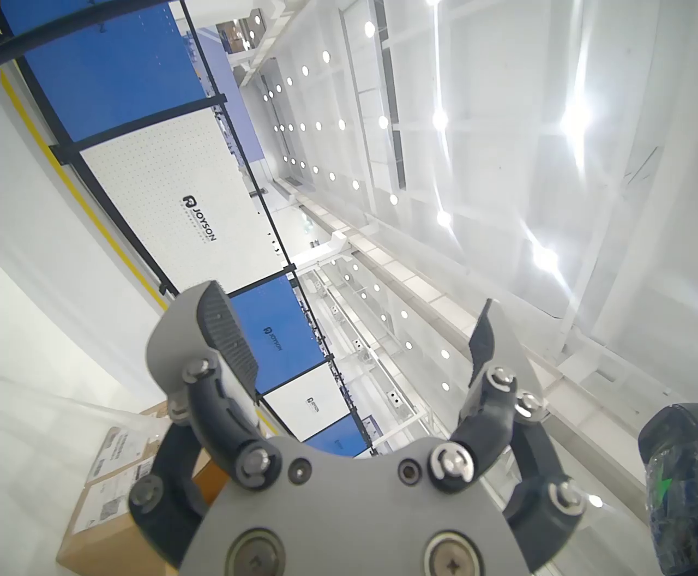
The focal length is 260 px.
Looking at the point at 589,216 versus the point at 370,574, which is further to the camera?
the point at 589,216

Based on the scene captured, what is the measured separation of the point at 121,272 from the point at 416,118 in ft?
28.75

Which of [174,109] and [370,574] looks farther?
[174,109]

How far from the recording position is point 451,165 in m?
7.55

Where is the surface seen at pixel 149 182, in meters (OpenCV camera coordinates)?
(-1.573, -0.810, 1.909)

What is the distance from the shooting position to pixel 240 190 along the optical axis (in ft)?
7.24

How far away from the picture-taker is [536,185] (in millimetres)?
5787

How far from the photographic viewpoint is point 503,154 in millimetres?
6140

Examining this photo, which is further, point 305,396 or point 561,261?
point 561,261

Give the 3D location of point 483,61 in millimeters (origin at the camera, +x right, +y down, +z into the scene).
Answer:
(2846, -5063, 5464)

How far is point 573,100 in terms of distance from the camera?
443.8cm

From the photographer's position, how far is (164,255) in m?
2.19

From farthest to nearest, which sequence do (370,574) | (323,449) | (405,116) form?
1. (405,116)
2. (323,449)
3. (370,574)

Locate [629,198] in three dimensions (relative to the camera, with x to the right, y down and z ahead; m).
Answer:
(5.081, -1.669, 4.438)

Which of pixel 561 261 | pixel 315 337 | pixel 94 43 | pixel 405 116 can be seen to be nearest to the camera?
pixel 94 43

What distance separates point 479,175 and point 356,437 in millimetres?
7086

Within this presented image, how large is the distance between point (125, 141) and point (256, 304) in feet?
5.62

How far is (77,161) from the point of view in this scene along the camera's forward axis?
1654 mm

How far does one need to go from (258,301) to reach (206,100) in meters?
1.79

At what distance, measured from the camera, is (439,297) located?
31.664 feet

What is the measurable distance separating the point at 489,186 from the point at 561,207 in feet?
6.13

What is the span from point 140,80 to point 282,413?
3927 mm

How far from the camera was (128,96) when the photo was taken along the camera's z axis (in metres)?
1.62
